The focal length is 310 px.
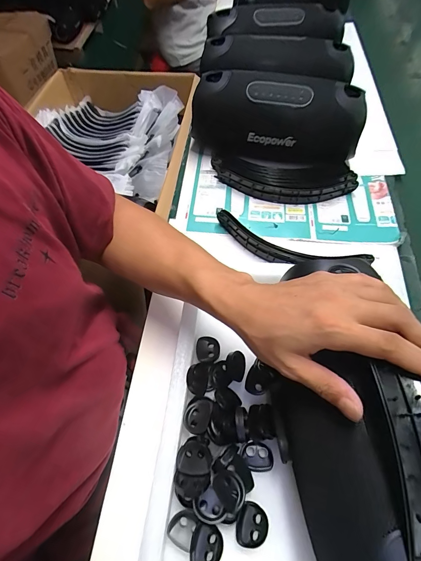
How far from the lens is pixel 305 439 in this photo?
0.937 feet

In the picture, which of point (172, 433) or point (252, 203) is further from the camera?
point (252, 203)

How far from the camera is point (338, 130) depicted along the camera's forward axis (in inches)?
21.27

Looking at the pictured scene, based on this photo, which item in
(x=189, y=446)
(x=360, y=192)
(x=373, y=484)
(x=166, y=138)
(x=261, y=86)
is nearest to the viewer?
(x=373, y=484)

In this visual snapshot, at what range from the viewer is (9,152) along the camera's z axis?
23.5cm

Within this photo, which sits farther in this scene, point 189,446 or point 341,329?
point 189,446

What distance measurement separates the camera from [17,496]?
229 mm

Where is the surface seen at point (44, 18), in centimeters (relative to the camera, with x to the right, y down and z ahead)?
(-97.3, -153.4, 184.3)

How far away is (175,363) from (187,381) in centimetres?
2.6

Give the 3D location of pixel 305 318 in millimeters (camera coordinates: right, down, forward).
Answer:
(76, 30, 249)

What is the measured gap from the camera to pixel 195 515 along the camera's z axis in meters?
0.303

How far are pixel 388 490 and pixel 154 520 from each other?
0.671 feet

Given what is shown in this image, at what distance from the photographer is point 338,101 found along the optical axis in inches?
20.00

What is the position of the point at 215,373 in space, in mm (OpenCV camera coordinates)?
(7, 112, 373)

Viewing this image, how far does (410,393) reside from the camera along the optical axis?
22.2cm

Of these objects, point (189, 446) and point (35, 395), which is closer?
point (35, 395)

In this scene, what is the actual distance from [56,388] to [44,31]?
2349mm

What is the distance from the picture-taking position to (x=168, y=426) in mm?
332

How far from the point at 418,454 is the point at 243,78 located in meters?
0.567

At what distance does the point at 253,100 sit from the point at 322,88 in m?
0.111

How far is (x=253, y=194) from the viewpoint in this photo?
22.09 inches

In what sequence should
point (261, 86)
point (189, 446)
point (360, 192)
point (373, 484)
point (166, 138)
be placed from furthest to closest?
point (166, 138)
point (360, 192)
point (261, 86)
point (189, 446)
point (373, 484)

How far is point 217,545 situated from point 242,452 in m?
0.083
